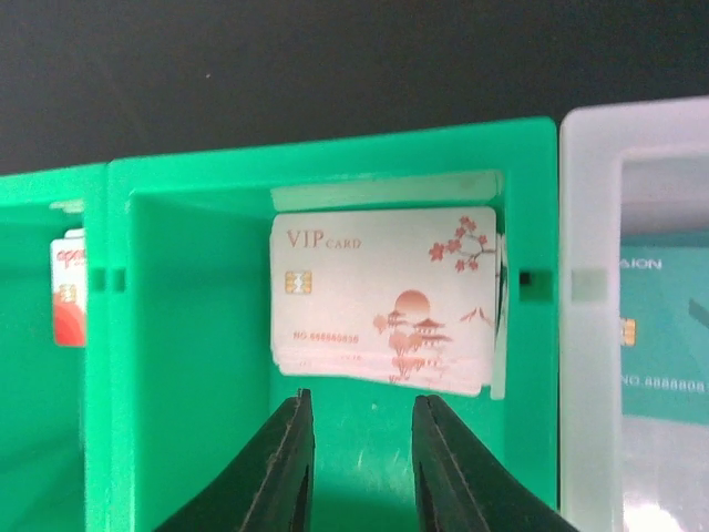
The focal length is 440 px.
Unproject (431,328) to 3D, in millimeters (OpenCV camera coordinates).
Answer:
(29, 22, 157)

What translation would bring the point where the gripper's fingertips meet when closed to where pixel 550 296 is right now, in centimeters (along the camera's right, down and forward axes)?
(3.8, -2.7, -0.7)

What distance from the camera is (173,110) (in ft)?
0.70

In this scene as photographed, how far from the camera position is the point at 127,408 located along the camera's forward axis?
0.12 m

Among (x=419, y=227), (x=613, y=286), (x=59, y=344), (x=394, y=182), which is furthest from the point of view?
(x=59, y=344)

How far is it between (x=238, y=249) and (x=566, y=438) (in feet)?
0.41

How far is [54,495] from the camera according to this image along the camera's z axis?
0.22 metres

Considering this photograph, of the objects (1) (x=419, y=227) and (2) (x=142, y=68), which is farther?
(2) (x=142, y=68)

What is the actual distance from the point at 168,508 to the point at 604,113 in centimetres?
15.8

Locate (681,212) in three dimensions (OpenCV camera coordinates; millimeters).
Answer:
(108, -18, 140)

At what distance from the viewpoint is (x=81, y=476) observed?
236 millimetres

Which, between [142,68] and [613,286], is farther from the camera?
[142,68]

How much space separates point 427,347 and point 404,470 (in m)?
0.06

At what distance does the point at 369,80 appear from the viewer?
181 millimetres

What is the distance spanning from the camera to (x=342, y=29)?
0.608 ft

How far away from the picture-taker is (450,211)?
15.1 cm

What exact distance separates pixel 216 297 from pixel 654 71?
0.17m

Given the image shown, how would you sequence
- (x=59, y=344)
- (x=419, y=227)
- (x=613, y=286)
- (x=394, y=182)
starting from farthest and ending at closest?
(x=59, y=344), (x=419, y=227), (x=394, y=182), (x=613, y=286)

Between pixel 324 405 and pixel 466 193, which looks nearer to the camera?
pixel 466 193

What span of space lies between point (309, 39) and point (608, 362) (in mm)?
174

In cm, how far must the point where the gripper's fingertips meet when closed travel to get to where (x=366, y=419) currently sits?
9.0

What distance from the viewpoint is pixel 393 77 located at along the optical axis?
0.18 m

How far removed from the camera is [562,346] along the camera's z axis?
0.09m

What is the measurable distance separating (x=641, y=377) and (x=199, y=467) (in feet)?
0.49

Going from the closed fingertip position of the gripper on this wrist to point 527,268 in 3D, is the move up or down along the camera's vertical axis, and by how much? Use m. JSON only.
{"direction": "up", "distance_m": 0.033}

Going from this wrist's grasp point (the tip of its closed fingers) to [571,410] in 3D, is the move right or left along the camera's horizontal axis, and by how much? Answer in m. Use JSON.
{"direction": "right", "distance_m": 0.042}

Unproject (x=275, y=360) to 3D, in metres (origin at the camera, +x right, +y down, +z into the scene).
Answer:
(-0.031, 0.038, 0.179)
